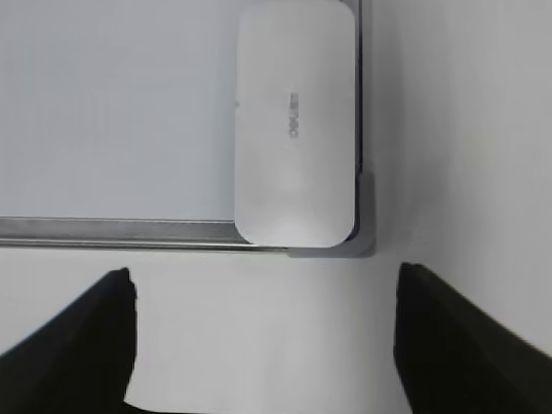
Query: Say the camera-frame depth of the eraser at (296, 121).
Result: 11.2 inches
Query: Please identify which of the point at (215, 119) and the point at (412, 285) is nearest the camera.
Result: The point at (412, 285)
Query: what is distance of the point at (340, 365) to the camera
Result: 11.6 inches
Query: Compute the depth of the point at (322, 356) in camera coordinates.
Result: 11.6 inches
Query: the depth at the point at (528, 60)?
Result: 11.8 inches
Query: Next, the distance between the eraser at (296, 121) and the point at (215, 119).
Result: 2.1 inches
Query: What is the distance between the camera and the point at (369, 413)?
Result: 11.5 inches
